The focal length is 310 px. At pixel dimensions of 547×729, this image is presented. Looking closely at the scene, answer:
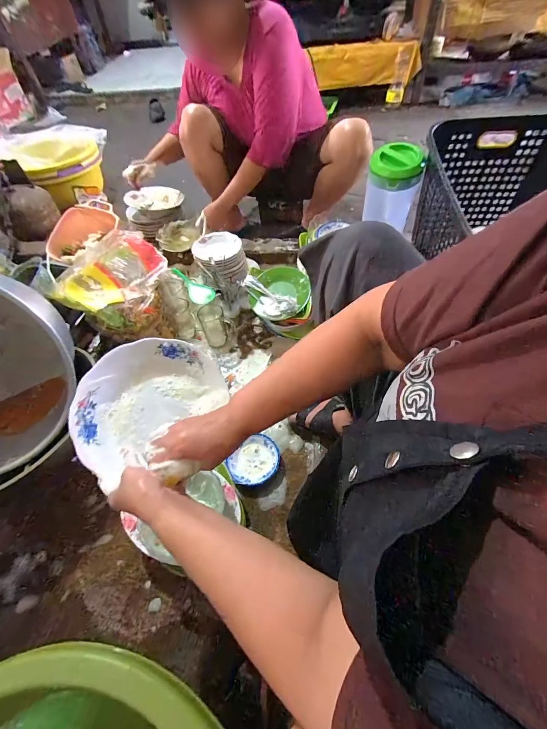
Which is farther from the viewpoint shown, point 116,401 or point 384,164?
point 384,164

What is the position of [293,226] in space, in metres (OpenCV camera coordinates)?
(0.090, -0.624, 1.408)

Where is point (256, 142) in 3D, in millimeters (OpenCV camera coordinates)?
(-57, -754, 1059)

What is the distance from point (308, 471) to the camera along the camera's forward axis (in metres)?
0.723

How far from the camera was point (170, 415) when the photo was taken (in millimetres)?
465

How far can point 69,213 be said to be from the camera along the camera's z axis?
3.523 feet

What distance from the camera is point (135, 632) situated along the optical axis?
53.8 centimetres

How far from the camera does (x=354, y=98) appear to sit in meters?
2.104

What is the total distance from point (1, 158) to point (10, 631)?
1.617 metres

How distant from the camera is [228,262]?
94.5 centimetres

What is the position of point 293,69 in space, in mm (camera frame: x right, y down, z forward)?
(60, -883, 936)

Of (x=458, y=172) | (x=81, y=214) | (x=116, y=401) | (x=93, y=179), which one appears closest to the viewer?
(x=116, y=401)

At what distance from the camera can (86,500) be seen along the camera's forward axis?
71.1 centimetres

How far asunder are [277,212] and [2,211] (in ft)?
3.582

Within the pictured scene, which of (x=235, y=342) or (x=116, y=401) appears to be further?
(x=235, y=342)

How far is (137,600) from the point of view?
583 millimetres

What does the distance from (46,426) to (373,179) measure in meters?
1.077

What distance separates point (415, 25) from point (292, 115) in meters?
1.723

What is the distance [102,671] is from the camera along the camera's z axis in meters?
0.320

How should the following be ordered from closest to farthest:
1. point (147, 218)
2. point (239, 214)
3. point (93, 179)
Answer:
point (147, 218) → point (239, 214) → point (93, 179)

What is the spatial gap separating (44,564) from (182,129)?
1196 millimetres

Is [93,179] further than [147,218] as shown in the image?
Yes

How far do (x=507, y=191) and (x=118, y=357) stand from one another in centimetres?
121.5
